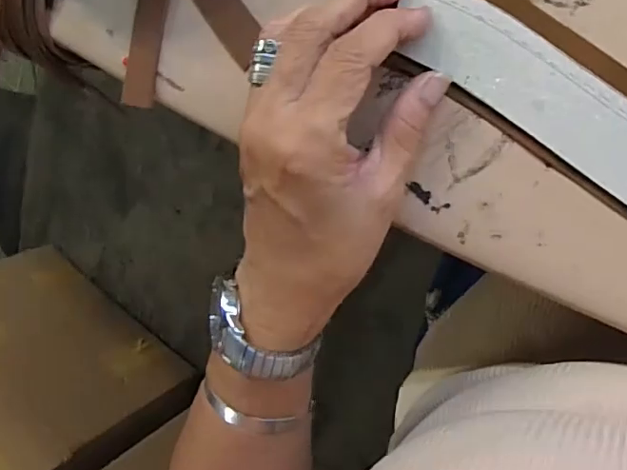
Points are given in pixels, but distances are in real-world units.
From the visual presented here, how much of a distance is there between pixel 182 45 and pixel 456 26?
13.5cm

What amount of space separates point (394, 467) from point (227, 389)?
0.282ft

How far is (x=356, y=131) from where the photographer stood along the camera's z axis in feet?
0.732

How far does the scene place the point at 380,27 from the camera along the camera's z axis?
19.3cm

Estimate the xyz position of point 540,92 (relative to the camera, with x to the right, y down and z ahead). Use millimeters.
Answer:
(81, -52, 196)

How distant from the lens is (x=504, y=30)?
197 millimetres

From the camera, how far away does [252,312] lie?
236mm

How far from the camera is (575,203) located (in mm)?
200

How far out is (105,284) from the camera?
140.7cm

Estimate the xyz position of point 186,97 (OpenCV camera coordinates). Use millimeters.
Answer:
(-64, -62, 273)

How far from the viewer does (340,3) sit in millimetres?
196

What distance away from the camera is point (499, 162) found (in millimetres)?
211

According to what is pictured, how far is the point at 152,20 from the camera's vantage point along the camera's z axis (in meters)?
0.270

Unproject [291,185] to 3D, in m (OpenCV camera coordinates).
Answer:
(-0.008, -0.016, 0.195)
